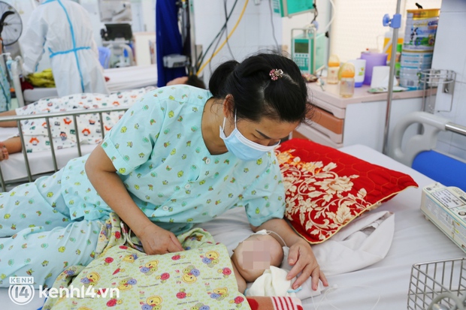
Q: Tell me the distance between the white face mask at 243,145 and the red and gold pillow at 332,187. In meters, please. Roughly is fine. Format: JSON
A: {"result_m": 0.4}
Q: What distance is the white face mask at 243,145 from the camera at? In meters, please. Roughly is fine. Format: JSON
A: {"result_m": 1.4}
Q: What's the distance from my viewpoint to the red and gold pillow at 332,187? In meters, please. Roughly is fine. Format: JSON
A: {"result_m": 1.7}
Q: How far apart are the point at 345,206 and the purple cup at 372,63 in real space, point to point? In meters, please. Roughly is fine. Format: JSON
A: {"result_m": 0.9}
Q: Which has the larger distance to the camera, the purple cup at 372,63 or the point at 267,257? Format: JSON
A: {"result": "purple cup at 372,63"}
